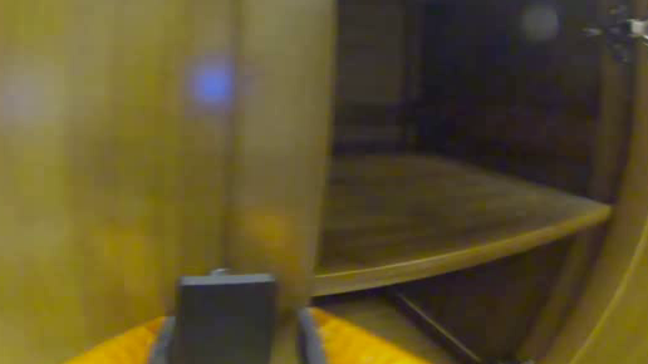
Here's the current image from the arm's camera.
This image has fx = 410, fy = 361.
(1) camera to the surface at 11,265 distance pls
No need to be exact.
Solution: Somewhere near 5 inches.
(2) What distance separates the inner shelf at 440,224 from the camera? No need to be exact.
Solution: About 11 inches from the camera.
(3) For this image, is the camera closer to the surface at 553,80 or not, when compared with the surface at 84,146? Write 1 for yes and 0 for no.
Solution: 0
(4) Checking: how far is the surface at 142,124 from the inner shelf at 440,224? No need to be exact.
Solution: My estimate is 8 inches.
